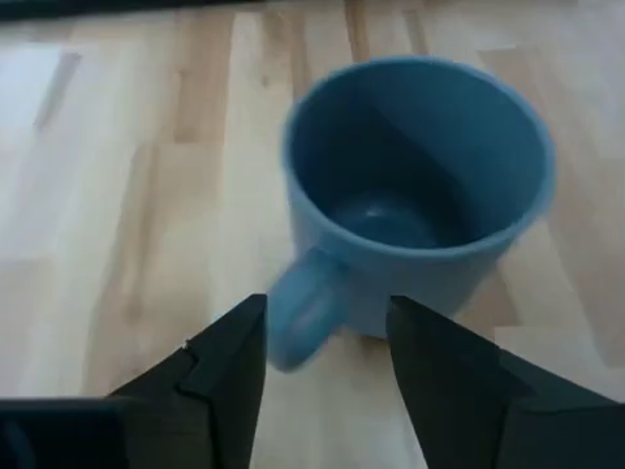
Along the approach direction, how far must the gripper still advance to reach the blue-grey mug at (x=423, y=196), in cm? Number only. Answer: 9.3
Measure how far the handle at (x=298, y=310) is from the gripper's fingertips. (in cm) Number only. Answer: 1.7
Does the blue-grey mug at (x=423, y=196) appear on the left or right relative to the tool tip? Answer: right
